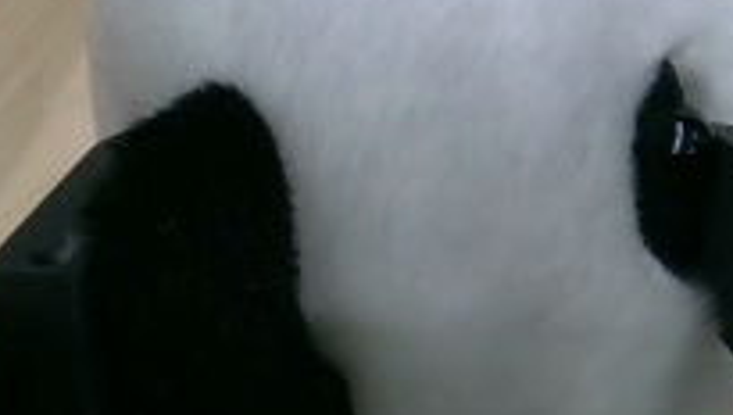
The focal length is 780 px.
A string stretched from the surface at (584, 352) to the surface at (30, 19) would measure 0.207 m.
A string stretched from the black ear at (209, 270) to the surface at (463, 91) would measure 0.029 m.
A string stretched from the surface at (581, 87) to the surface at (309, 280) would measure 0.033 m.
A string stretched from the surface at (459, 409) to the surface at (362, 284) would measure 0.018 m.
